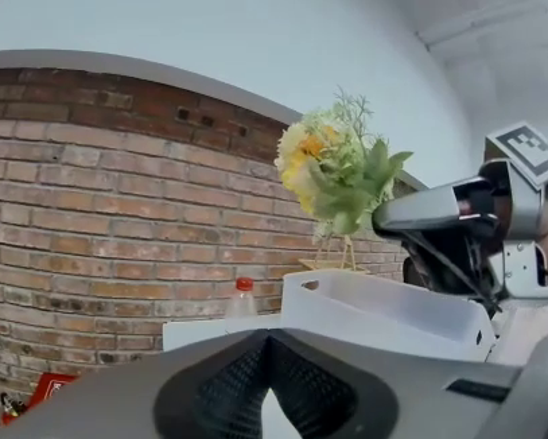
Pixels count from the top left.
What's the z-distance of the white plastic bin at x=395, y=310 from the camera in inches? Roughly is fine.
16 inches.
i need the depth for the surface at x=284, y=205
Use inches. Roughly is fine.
28 inches.
